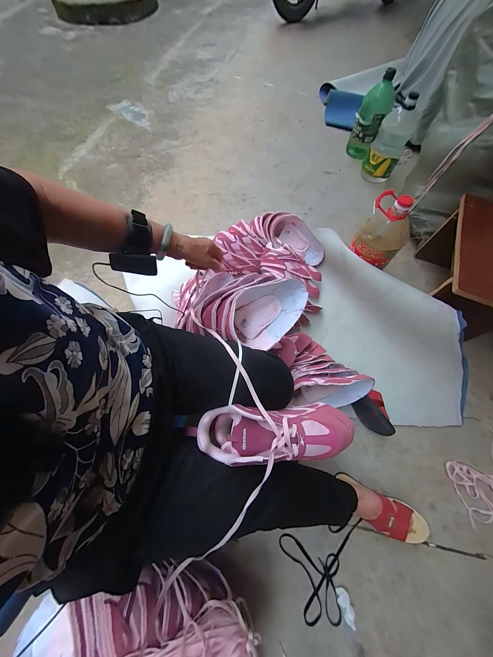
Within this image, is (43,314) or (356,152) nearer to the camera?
(43,314)

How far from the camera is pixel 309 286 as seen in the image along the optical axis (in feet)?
2.759

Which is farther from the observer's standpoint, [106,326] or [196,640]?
[196,640]

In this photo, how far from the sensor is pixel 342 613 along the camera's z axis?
54.2cm

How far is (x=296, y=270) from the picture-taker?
2.738 ft

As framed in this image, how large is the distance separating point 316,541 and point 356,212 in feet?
4.371

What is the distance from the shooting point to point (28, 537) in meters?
0.170

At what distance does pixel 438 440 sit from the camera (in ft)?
2.287

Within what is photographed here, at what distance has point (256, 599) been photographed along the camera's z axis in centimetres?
57.0

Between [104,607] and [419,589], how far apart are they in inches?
28.92

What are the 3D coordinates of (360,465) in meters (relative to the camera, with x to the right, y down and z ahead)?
(0.358, 0.430, 0.686)

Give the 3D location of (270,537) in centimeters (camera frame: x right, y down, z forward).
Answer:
(6.9, 58.9, 61.7)

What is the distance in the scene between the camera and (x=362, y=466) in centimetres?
68.6

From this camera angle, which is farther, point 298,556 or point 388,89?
point 388,89

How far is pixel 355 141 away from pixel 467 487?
5.505ft

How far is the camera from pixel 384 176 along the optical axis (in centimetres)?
118.5

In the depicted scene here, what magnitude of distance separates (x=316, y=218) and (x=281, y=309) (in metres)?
0.790

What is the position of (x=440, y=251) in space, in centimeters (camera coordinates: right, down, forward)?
(80.9, -32.1, 91.7)

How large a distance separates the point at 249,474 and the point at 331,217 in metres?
1.223

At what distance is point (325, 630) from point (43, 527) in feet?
2.544

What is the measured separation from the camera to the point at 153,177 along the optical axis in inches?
49.20

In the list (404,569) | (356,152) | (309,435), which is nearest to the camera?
(309,435)

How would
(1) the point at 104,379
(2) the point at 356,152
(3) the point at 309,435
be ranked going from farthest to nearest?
(2) the point at 356,152 → (3) the point at 309,435 → (1) the point at 104,379
